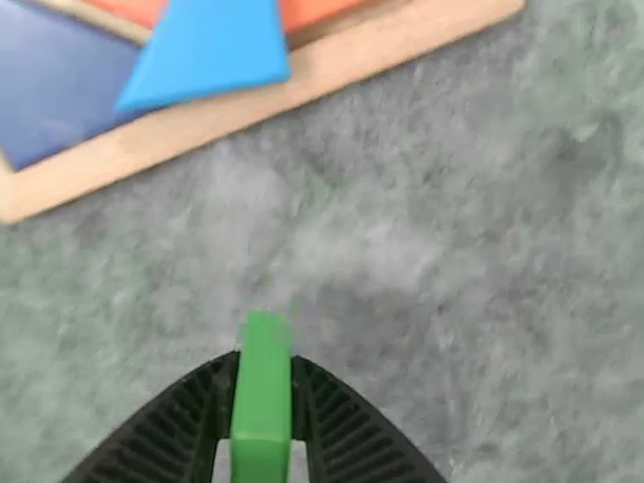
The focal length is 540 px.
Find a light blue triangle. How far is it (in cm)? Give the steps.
Position in the image: (210, 55)
Edges: (138, 60), (282, 28)
Size in pixels = sqrt((282 - 138)^2 + (60 - 28)^2) = 148 px
Physical size: about 2.7 cm
Distance from the camera = focal length * physical size / size in pixels = 540 * 2.7 / 148 = 9.9 cm
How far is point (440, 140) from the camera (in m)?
0.124
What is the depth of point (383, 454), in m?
0.095
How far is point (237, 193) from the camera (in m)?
0.128
